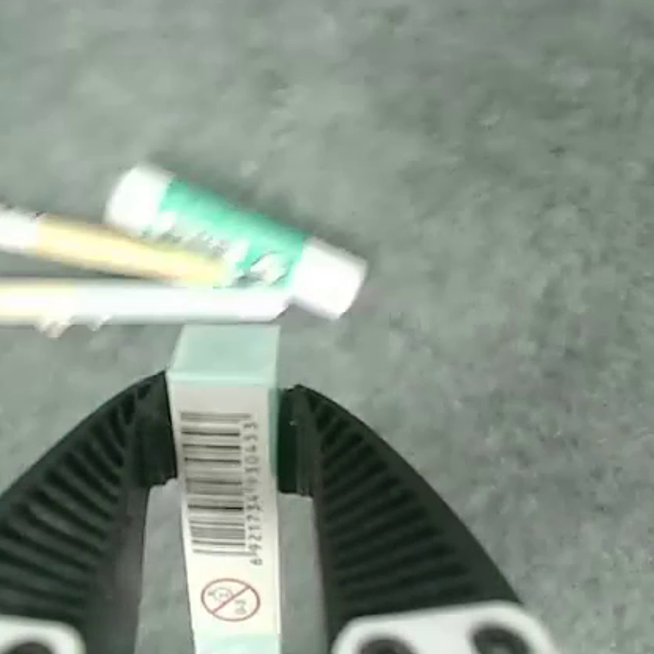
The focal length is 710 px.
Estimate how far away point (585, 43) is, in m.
0.229
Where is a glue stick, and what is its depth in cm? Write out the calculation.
Pixel: (153, 204)
Endpoints: (113, 188), (356, 295)
Apparent span = √((356 − 113)² + (295 − 188)²) = 266 px
True span ≈ 8.8 cm
Distance = focal length × true span ÷ apparent span = 710 × 8.8 ÷ 266 = 23.5 cm
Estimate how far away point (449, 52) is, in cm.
22.9
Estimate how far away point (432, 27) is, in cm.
22.8
